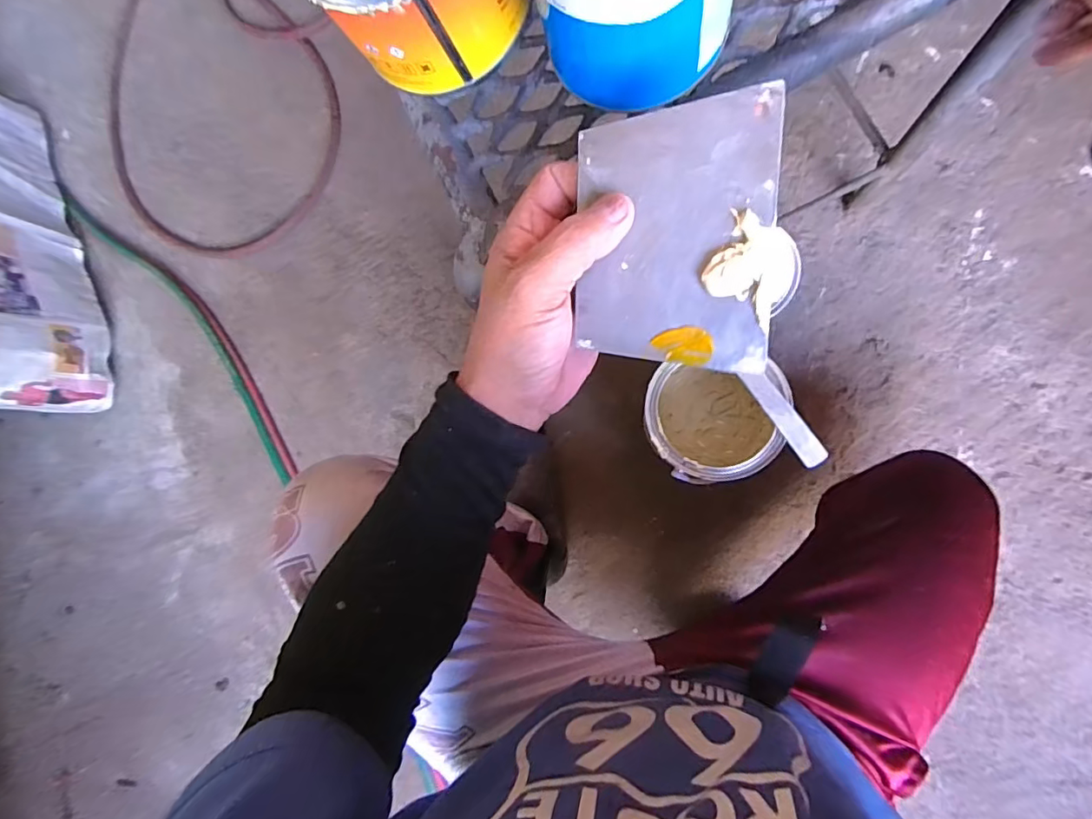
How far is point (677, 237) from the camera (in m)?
0.236
